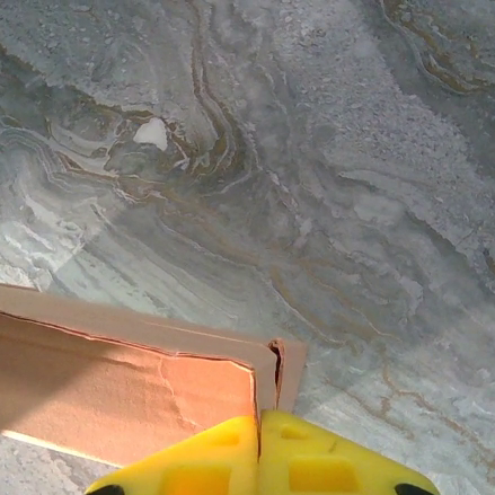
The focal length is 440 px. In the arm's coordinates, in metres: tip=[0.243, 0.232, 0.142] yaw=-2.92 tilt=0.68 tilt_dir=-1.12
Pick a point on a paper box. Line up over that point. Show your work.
Paper box: at (84, 389)
Going straight down, the gripper lands at: (304, 399)
Gap right in the image ≈ -0.048 m
Gap up in the image ≈ 0.010 m
Image right, in the arm's axes = (cos(yaw), sin(yaw)) = (cos(-2.92), sin(-2.92)) = (-0.976, -0.220)
Image up, in the arm's axes = (-sin(yaw), cos(yaw)) = (0.220, -0.976)
Move = gap right * image right + gap up * image up = -0.048 * (-0.976, -0.220) + 0.010 * (0.220, -0.976) = (0.049, 0.001) m
Target = tip + move = (0.243, 0.232) + (0.049, 0.001) = (0.292, 0.233) m
Distance to move = sqrt(0.049^2 + 0.001^2) = 0.049 m
Lined up to begin with (within 0.02 m)? 0.049 >= 0.02, so no
